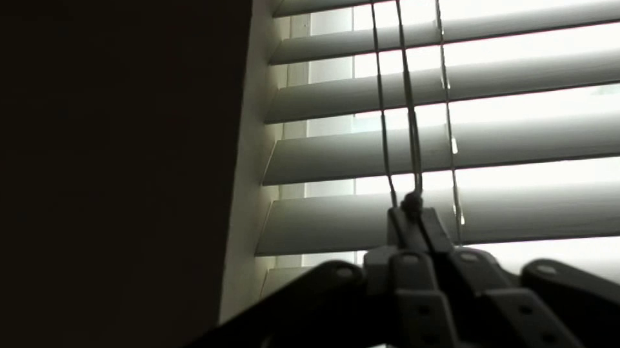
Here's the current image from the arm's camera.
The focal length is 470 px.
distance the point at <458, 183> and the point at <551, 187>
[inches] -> Around 1.9 in
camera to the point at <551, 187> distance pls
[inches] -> Around 10.0 in
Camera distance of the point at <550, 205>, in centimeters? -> Around 24.6 cm
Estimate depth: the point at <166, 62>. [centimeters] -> Around 28.4 cm
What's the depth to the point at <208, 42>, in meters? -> Around 0.285 m
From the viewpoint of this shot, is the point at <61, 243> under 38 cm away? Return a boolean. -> True
